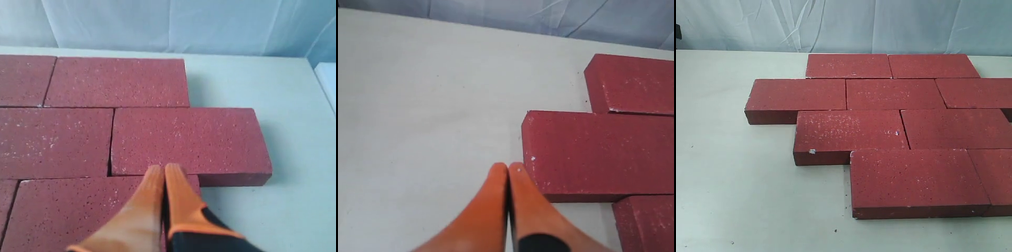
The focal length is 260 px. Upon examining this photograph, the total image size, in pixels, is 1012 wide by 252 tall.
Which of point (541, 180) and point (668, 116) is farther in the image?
point (668, 116)

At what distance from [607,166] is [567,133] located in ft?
0.228

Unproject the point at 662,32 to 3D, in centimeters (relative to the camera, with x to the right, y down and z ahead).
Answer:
(33.7, -17.6, 56.0)

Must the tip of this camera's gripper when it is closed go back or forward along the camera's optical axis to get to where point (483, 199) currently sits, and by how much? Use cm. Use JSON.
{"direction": "back", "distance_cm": 3.6}

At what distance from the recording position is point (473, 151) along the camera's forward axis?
0.388m

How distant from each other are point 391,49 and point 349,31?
8.3 cm

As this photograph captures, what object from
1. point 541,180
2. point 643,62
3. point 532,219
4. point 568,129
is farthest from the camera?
point 643,62

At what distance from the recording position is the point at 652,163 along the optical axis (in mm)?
378

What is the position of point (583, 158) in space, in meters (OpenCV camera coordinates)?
(0.109, 0.062, 0.363)

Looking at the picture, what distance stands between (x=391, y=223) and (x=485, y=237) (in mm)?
309

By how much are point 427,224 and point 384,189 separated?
0.240ft

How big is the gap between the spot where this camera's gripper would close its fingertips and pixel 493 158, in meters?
0.271

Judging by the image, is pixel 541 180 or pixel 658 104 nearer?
pixel 541 180

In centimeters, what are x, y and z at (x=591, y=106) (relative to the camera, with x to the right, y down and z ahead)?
(15.7, -1.4, 47.0)

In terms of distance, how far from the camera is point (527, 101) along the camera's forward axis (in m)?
0.453

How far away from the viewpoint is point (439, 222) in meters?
0.329

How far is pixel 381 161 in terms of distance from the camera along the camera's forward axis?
35.8 centimetres

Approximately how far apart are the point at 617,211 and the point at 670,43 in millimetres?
423

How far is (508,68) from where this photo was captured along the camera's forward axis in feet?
1.587

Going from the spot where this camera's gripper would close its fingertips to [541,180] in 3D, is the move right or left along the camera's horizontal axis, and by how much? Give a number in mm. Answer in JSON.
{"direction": "right", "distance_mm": 44}

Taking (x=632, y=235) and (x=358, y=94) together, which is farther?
(x=358, y=94)

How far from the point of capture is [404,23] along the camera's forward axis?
496mm

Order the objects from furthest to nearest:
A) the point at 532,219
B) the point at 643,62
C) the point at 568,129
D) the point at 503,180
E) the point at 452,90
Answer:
the point at 643,62
the point at 452,90
the point at 568,129
the point at 503,180
the point at 532,219

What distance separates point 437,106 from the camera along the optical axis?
1.366 ft

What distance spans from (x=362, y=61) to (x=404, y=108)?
4.60 inches

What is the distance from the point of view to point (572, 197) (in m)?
0.347

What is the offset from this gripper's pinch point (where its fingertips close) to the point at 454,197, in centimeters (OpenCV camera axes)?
(-6.9, 8.0, 22.9)
